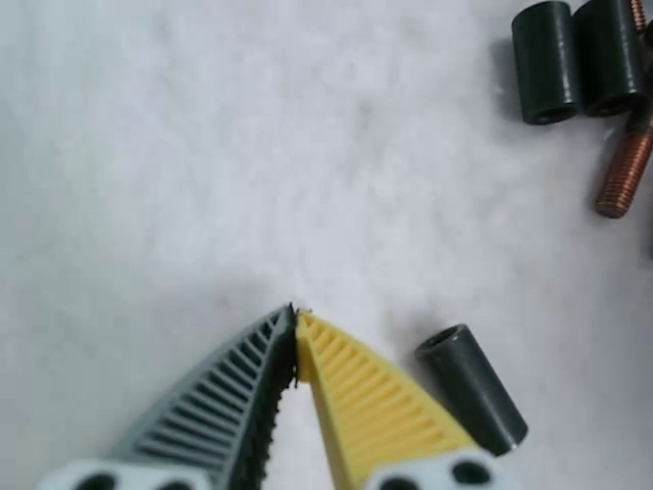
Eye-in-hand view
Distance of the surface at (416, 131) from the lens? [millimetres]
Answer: About 153 mm.
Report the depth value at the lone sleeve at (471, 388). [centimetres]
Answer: Approximately 12.8 cm.
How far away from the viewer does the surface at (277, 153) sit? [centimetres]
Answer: Close to 15.0 cm.
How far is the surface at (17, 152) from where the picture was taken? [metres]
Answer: The camera is 0.147 m from the surface at (17, 152).
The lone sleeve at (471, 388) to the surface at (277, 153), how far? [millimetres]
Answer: About 92 mm apart.
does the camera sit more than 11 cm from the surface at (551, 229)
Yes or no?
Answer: yes
